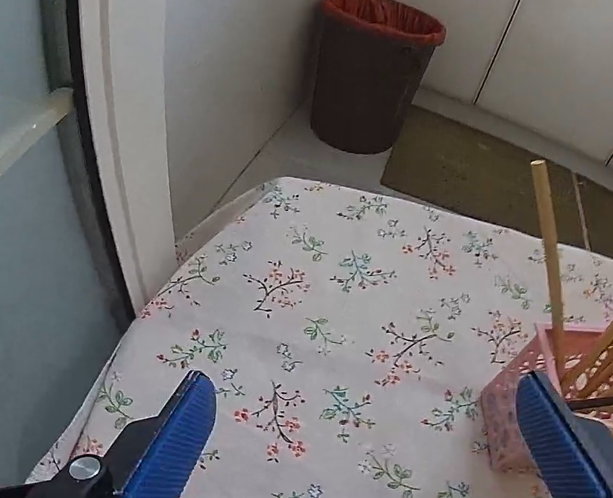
Of point (12, 225) and point (98, 282), the one sitting further away is point (98, 282).
Of point (558, 160) and point (238, 280), the one sitting further away is point (558, 160).
Of point (215, 444) and point (428, 330), the one sitting further away is point (428, 330).
Point (452, 53) is at a depth of 38.0 inches.
